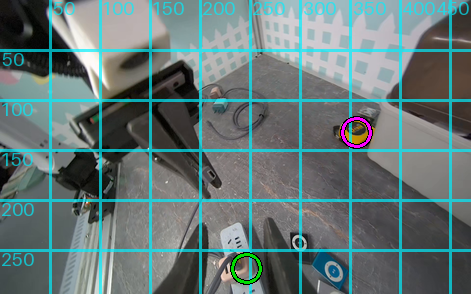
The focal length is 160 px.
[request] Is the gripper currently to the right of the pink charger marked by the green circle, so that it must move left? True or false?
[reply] False
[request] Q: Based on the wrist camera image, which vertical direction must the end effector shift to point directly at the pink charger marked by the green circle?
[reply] Down
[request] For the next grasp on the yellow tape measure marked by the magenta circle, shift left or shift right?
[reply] Right
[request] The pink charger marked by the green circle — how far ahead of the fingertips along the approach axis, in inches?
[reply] 2.6 inches
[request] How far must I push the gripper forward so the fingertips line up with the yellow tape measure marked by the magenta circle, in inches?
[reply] 10.0 inches
